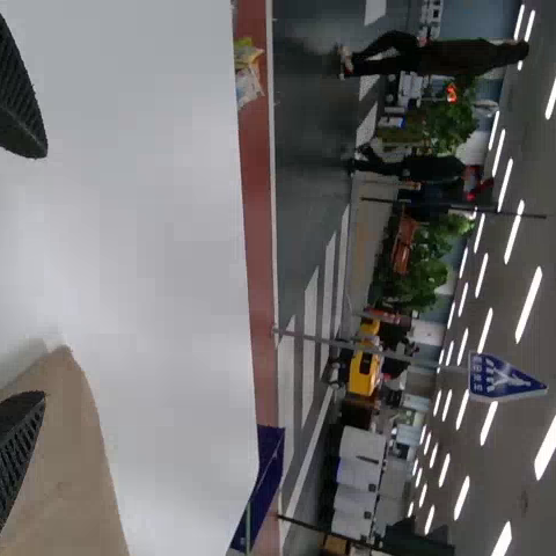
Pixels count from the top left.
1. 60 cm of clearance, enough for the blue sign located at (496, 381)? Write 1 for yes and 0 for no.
1
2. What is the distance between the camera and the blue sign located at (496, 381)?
Approx. 315 cm
